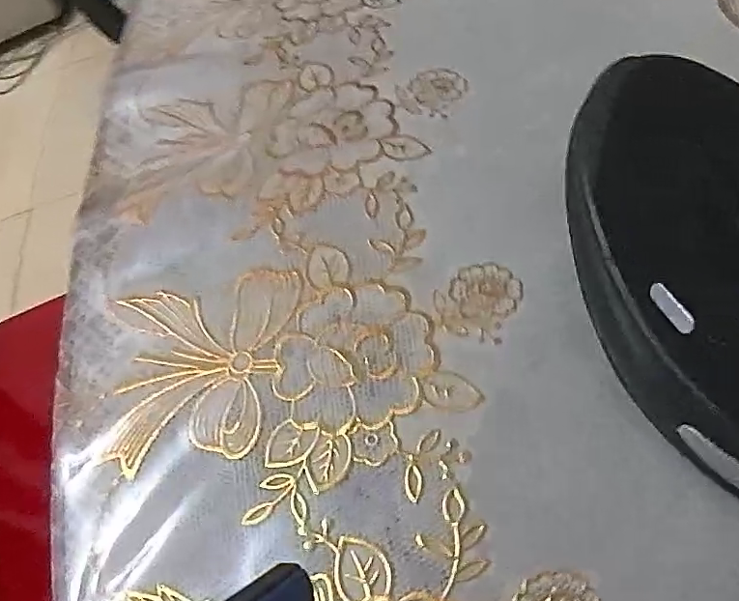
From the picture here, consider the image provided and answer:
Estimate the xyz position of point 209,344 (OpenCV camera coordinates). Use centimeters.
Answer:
(-6.0, 1.5, 26.2)

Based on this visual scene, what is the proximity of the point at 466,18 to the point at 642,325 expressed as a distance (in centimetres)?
21.3

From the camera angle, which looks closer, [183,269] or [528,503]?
[528,503]

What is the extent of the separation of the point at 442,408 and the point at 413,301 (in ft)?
0.141

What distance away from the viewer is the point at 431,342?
0.813 feet

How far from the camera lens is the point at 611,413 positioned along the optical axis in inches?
8.80

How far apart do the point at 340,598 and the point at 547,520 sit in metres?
0.068

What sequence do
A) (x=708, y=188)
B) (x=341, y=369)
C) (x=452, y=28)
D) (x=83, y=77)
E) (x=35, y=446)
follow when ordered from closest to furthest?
(x=708, y=188)
(x=341, y=369)
(x=452, y=28)
(x=35, y=446)
(x=83, y=77)

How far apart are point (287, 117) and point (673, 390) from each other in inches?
8.29

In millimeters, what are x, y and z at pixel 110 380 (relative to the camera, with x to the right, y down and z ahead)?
(-100, 27, 262)

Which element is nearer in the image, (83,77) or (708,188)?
(708,188)

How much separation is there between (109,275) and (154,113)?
0.096 m

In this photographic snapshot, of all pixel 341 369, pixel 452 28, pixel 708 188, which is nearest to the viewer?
pixel 708 188

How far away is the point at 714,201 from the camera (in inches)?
7.83

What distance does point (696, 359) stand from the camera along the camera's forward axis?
0.186 m

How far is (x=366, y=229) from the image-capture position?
0.916ft

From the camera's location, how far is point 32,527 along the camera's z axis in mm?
607

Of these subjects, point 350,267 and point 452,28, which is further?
point 452,28

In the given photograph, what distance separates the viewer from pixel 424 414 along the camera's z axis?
0.767 ft

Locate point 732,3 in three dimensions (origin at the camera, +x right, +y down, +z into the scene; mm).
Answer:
(186, -171, 336)

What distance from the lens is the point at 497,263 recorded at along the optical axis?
10.30 inches

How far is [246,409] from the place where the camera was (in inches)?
9.67

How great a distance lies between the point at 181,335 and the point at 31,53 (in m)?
1.842
